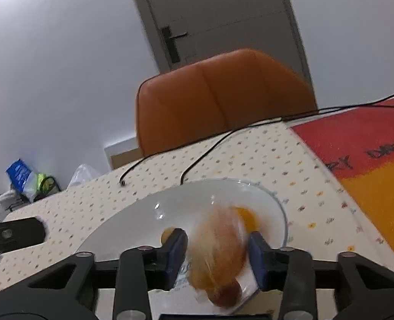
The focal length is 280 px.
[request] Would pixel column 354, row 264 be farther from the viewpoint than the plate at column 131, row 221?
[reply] No
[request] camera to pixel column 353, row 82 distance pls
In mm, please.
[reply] About 1114 millimetres
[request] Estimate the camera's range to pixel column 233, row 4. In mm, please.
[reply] About 1485 millimetres
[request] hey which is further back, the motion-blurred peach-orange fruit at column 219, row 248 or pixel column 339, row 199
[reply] Pixel column 339, row 199
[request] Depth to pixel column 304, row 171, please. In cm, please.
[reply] About 32.6 centimetres
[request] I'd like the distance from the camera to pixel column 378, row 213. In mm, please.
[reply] About 221 millimetres
